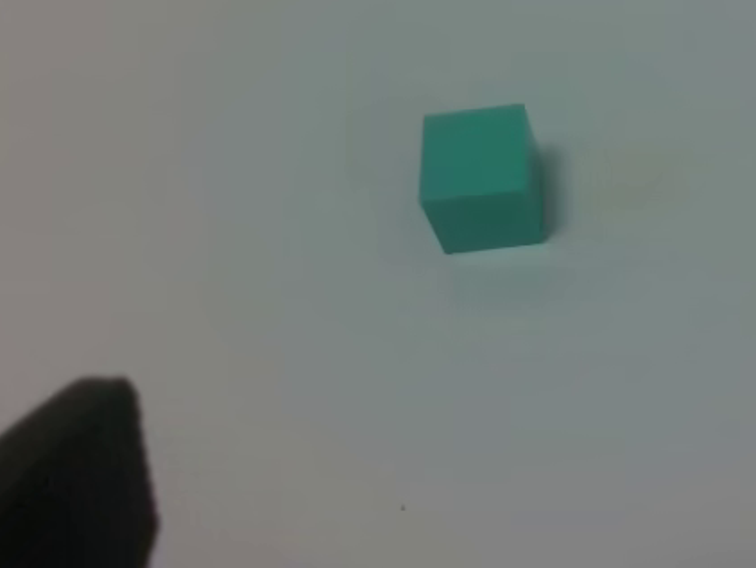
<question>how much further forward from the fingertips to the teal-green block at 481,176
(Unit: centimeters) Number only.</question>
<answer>27.3</answer>
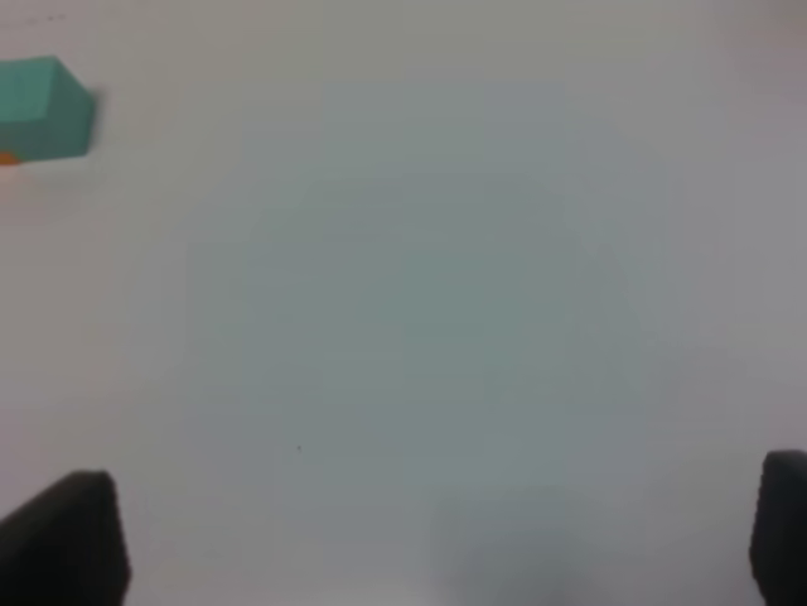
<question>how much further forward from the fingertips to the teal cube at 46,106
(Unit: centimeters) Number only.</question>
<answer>33.7</answer>
